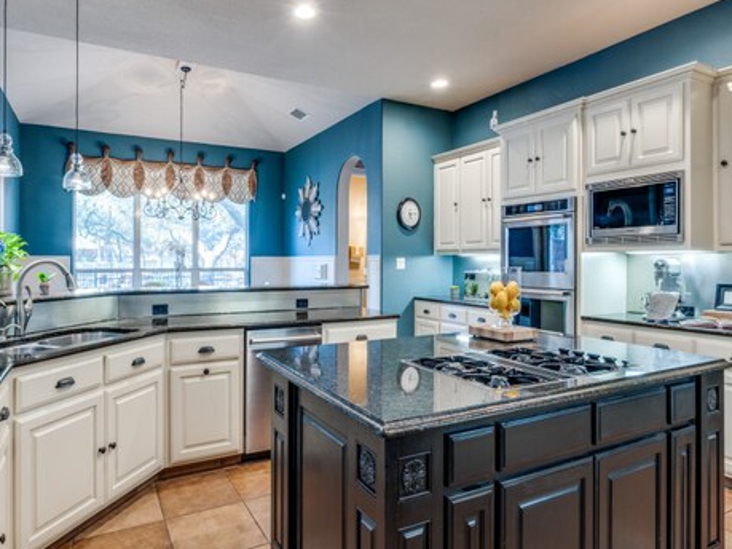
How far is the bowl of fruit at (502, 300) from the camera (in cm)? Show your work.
Edge pixels: (506, 274), (506, 325)
True span ≈ 24.4 cm
Apparent span = 325 - 274 = 51 px
Focal length ≈ 480 px
Depth = focal length * true span / apparent span = 480 * 24.4 / 51 = 229.6 cm
